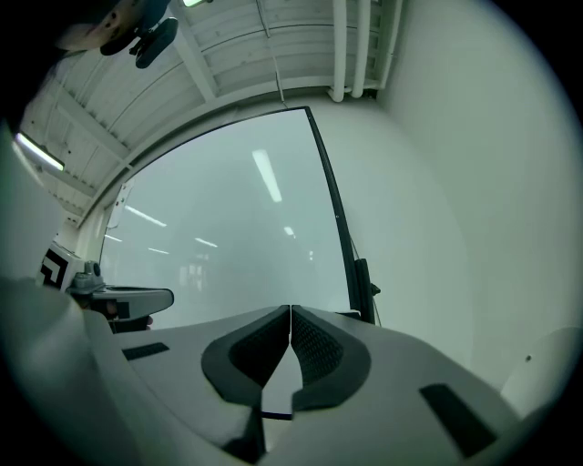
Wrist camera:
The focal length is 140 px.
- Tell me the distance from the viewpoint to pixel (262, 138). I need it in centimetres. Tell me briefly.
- Approximately 39.1 cm.
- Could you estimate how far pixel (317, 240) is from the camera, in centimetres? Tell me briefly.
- Roughly 26.7 cm.
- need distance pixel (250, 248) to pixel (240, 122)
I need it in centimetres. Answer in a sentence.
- I'd say 53.2 cm.
